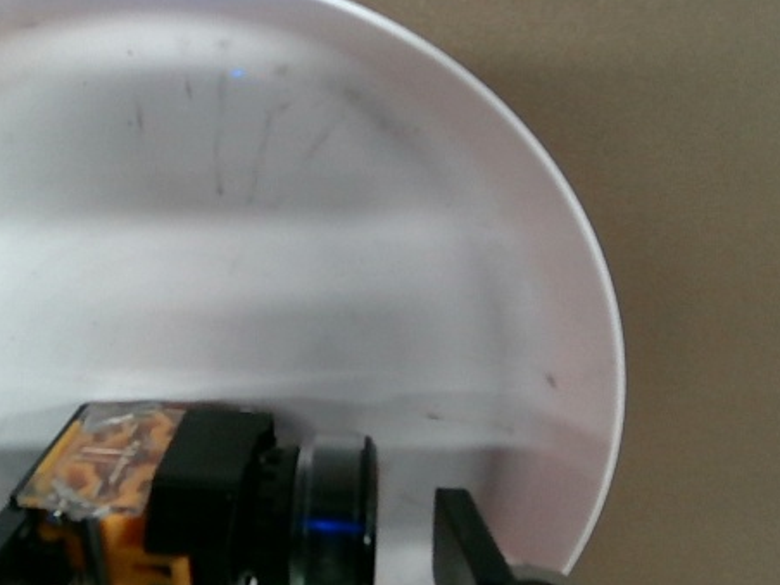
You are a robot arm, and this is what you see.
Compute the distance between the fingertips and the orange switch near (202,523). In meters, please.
Around 0.048 m
